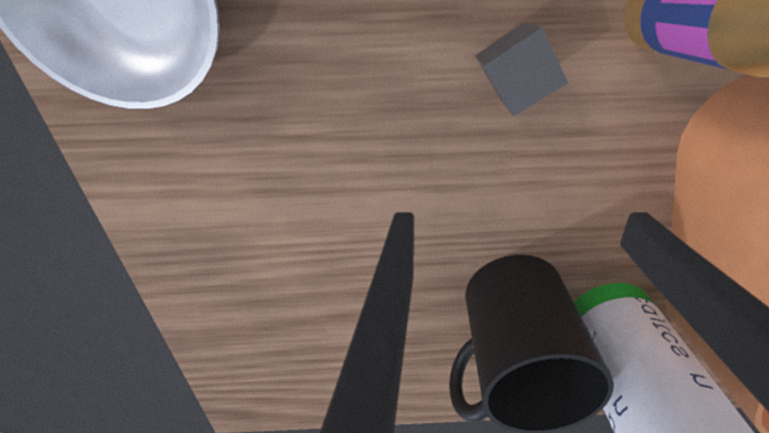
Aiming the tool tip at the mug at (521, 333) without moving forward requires 0.026 metres right and 0.108 metres down.
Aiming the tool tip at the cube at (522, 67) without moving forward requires 0.018 metres right and 0.034 metres up.
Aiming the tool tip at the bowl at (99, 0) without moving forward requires 0.186 metres left and 0.062 metres up.
